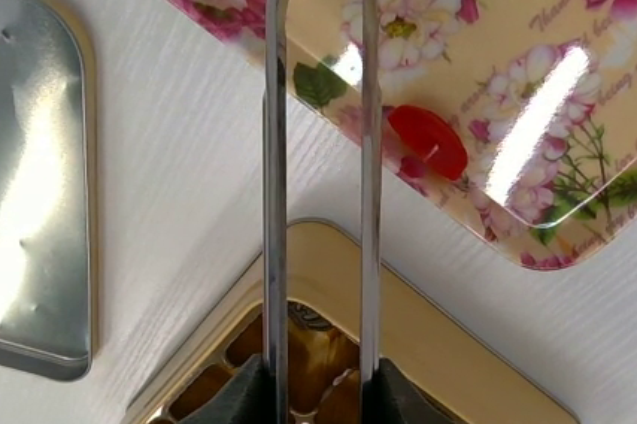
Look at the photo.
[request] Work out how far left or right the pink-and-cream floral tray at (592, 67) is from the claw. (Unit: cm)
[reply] right by 8.9 cm
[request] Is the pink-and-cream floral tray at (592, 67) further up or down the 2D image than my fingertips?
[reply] up
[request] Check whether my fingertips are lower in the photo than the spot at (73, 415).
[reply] no
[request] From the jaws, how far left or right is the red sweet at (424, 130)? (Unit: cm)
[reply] right by 3.5 cm
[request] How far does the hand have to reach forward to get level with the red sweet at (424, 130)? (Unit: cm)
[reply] 9.3 cm
